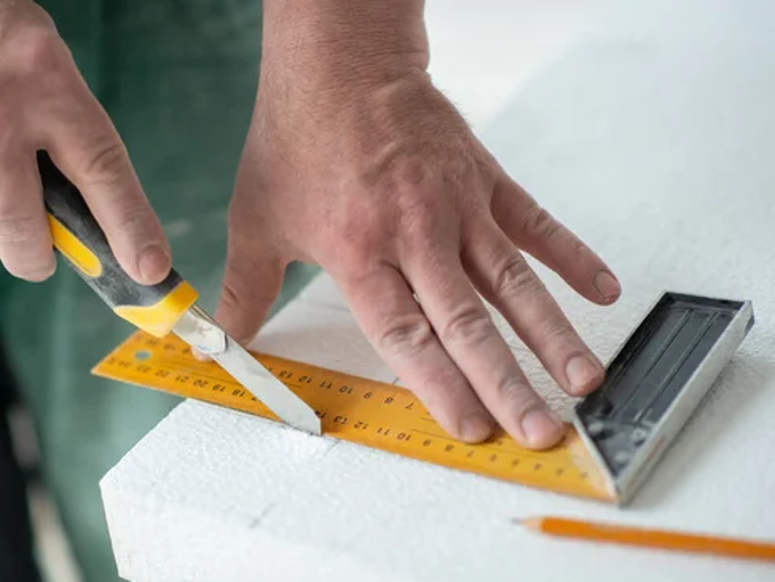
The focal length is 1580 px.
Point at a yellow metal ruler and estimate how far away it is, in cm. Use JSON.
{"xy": [356, 413], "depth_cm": 64.6}
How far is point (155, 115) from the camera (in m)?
0.89
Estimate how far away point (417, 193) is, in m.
0.67
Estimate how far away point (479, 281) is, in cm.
66.8
